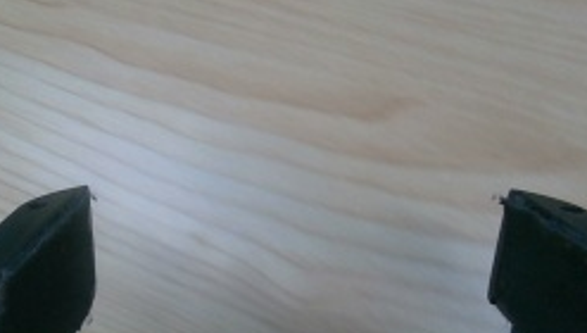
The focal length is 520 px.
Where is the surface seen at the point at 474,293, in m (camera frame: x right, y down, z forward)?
(0.046, 0.033, 0.136)

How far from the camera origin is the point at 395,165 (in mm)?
158

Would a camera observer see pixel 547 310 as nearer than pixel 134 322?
Yes

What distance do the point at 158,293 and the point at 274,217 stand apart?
38mm

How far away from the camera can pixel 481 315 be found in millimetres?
133

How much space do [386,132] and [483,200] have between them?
0.035 metres

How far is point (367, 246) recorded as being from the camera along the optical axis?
14.2 centimetres

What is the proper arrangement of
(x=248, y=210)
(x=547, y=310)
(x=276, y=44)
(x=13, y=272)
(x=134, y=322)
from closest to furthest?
(x=13, y=272)
(x=547, y=310)
(x=134, y=322)
(x=248, y=210)
(x=276, y=44)

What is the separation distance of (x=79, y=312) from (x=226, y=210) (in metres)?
0.063

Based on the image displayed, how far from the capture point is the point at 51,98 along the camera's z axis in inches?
6.62

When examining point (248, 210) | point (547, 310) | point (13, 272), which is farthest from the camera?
point (248, 210)

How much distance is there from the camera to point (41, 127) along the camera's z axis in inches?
6.35

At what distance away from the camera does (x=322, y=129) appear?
0.538 feet

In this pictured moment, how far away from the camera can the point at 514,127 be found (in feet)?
0.550

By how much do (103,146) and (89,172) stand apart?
0.033 feet

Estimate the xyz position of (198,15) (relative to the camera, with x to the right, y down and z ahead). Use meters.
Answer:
(-0.036, -0.056, 0.193)

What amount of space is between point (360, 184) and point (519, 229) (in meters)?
0.065

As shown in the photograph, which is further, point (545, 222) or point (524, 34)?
point (524, 34)

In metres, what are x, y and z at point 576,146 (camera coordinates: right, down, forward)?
(0.084, -0.006, 0.164)

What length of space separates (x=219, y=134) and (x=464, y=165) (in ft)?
0.243

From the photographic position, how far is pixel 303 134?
0.534 feet

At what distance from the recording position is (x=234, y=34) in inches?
7.37

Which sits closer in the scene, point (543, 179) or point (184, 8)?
point (543, 179)
